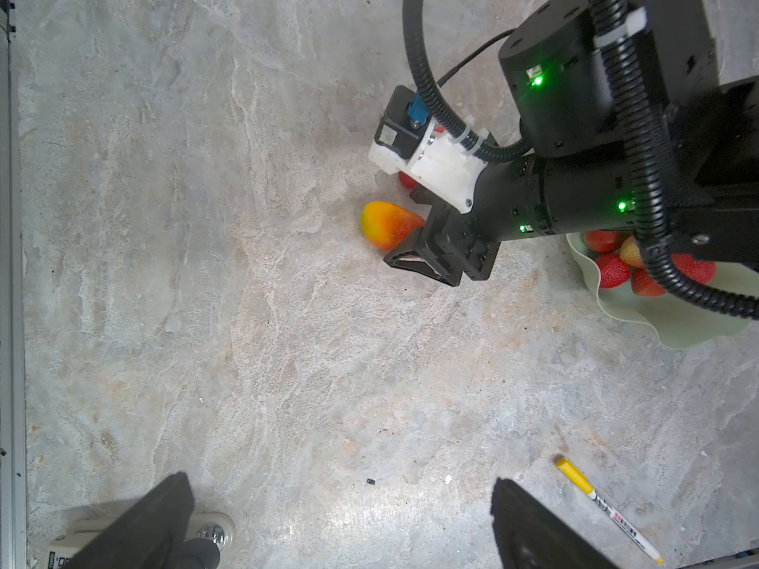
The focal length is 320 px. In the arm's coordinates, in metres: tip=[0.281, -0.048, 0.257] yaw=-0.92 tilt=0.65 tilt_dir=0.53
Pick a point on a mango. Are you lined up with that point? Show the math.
Mango: pixel (386, 227)
Where the gripper would land if it went straight down: (319, 395)
Gap right in the picture ≈ 0.071 m
Gap up in the picture ≈ 0.166 m
Picture right, in the arm's axes = (cos(yaw), sin(yaw)) = (cos(-0.92), sin(-0.92)) = (0.606, -0.796)
Picture up, in the arm's axes = (-sin(yaw), cos(yaw)) = (0.796, 0.606)
Move = gap right × picture right + gap up × picture up = 0.071 × (0.606, -0.796) + 0.166 × (0.796, 0.606) = (0.175, 0.044) m
New position = tip + move = (0.281, -0.048) + (0.175, 0.044) = (0.456, -0.004) m
Distance to move = √(0.175² + 0.044²) = 0.180 m
Lined up (within 0.02 m)? 0.180 ≥ 0.02, so no
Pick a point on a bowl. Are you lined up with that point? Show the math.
Bowl: pixel (618, 306)
Where the gripper would land if it went straight down: (319, 395)
Gap right in the picture ≈ 0.352 m
Gap up in the picture ≈ 0.090 m
Picture right, in the arm's axes = (cos(yaw), sin(yaw)) = (cos(-0.92), sin(-0.92)) = (0.606, -0.796)
Picture up, in the arm's axes = (-sin(yaw), cos(yaw)) = (0.796, 0.606)
Move = gap right × picture right + gap up × picture up = 0.352 × (0.606, -0.796) + 0.090 × (0.796, 0.606) = (0.285, -0.226) m
New position = tip + move = (0.281, -0.048) + (0.285, -0.226) = (0.566, -0.274) m
Distance to move = √(0.285² + (-0.226)²) = 0.364 m
Lined up (within 0.02 m)? 0.364 ≥ 0.02, so no
